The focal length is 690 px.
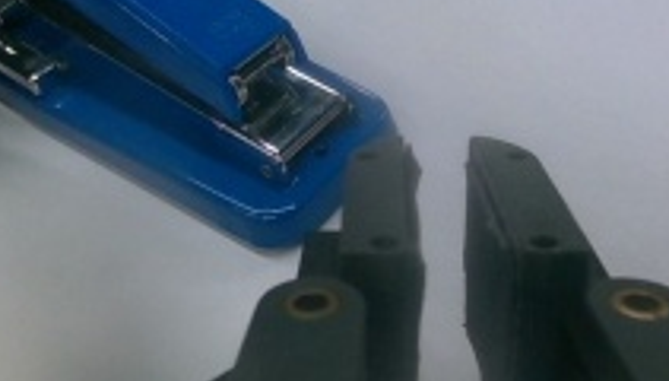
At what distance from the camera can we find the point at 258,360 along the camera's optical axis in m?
0.065

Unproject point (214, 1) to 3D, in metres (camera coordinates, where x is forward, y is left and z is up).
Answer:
(0.157, 0.027, 0.043)

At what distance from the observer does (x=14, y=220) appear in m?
0.176

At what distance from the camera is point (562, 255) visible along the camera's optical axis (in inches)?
2.70

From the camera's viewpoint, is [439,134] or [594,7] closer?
[439,134]

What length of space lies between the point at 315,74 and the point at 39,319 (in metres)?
0.084

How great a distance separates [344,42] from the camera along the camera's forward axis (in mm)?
206

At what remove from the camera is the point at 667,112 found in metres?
0.172

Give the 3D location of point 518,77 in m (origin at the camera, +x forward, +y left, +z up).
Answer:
(0.187, -0.051, 0.031)

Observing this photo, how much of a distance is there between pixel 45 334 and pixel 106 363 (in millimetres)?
17

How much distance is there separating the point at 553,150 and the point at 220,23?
0.086 m

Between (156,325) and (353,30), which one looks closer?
(156,325)

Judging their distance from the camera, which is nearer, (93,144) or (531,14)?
(93,144)

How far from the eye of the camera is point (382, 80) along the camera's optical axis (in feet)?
0.633

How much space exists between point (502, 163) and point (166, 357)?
9.0 centimetres

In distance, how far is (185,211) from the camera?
0.171 meters

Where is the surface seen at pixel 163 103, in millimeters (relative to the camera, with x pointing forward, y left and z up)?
(173, 42, 22)

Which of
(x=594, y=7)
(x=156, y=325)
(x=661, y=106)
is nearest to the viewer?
(x=156, y=325)

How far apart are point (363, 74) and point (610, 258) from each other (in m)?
0.086

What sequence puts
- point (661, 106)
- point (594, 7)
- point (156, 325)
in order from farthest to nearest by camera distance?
1. point (594, 7)
2. point (661, 106)
3. point (156, 325)

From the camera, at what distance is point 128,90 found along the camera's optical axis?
0.179m

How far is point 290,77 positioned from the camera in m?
0.166

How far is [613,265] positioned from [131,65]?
0.124 meters
